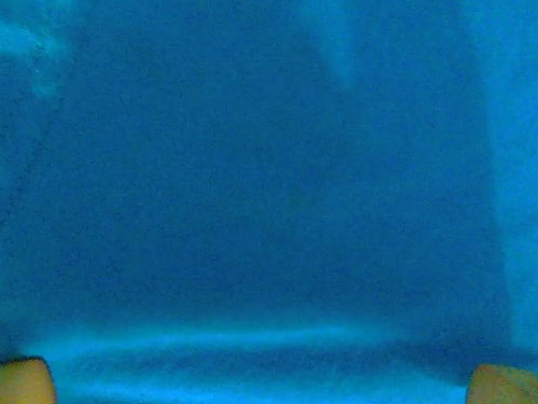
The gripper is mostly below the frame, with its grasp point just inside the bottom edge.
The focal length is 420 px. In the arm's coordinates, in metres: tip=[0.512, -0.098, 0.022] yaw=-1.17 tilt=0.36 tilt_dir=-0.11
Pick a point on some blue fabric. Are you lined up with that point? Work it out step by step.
Blue fabric: pixel (223, 194)
Spot straight below the gripper: (255, 382)
Offset right in the image ≈ -0.007 m
Offset up in the image ≈ 0.042 m
Image right, in the arm's axes = (cos(yaw), sin(yaw)) = (cos(-1.17), sin(-1.17)) = (0.390, -0.921)
Image up, in the arm's axes = (-sin(yaw), cos(yaw)) = (0.921, 0.390)
Move = offset right × image right + offset up × image up = -0.007 × (0.390, -0.921) + 0.042 × (0.921, 0.390) = (0.036, 0.023) m
New position = tip + move = (0.512, -0.098) + (0.036, 0.023) = (0.548, -0.075) m
Length of the move = √(0.036² + 0.023²) = 0.043 m
Lined up (within 0.02 m)? 0.043 ≥ 0.02, so no
